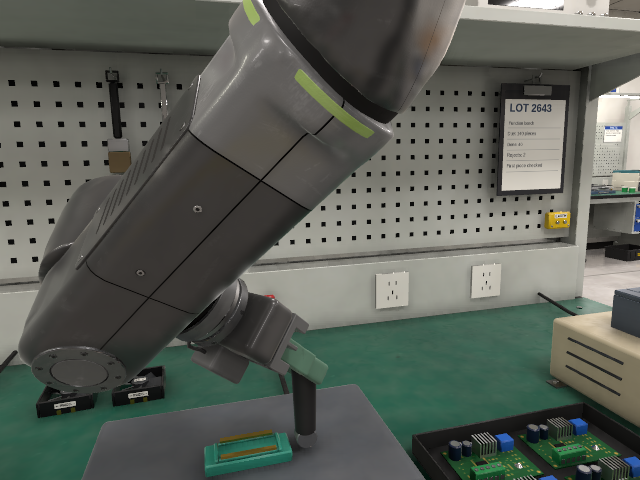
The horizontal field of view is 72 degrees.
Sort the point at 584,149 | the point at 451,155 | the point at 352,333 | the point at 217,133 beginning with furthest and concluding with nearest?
the point at 584,149
the point at 451,155
the point at 352,333
the point at 217,133

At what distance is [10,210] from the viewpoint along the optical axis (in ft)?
2.847

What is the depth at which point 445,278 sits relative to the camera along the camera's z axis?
43.38 inches

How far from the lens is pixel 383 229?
42.55 inches

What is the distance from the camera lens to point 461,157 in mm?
1105

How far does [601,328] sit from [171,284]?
2.454 ft

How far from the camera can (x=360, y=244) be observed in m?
1.071

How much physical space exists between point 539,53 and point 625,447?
807mm

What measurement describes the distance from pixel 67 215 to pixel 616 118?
667.6 cm

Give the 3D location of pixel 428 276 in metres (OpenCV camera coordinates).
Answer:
(0.269, 0.090, 1.089)

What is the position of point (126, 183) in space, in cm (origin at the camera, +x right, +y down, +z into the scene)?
(-8.7, -2.5, 19.8)

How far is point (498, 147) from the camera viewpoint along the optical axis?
1078 mm

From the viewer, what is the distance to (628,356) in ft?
2.079

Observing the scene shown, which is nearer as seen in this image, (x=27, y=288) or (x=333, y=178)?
(x=333, y=178)

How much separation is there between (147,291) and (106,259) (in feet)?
0.079

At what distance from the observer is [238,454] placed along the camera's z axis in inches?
16.80

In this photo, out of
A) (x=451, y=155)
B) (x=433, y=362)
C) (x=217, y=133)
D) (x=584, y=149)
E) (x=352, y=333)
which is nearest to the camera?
(x=217, y=133)

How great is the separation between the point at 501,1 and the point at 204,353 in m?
0.851

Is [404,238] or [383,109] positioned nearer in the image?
[383,109]

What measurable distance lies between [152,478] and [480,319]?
0.861m

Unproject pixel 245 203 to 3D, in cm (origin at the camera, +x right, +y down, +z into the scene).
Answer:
(-2.9, -1.4, 17.3)

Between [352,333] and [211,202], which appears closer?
[211,202]

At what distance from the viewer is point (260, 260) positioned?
3.600 ft
